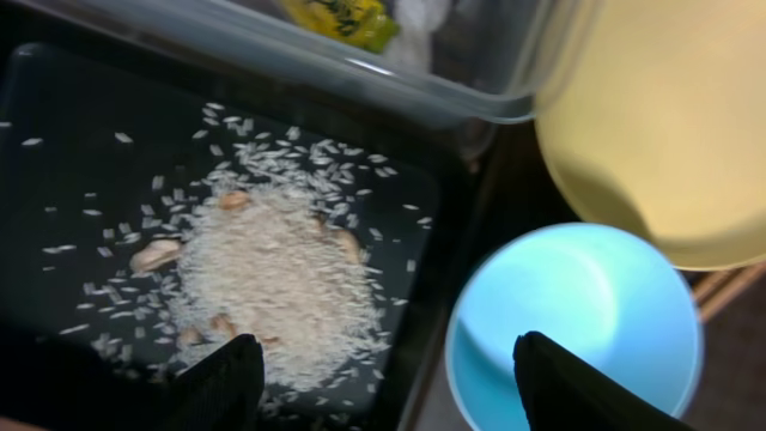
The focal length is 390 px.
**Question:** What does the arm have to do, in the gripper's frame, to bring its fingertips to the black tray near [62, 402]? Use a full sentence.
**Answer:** My fingers reach the black tray near [62, 402] once I move 187 mm to the left, 123 mm down and 81 mm forward.

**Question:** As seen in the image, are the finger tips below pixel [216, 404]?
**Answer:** No.

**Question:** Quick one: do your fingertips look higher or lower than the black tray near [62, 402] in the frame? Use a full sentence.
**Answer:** In the frame, the fingertips appear higher than the black tray near [62, 402].

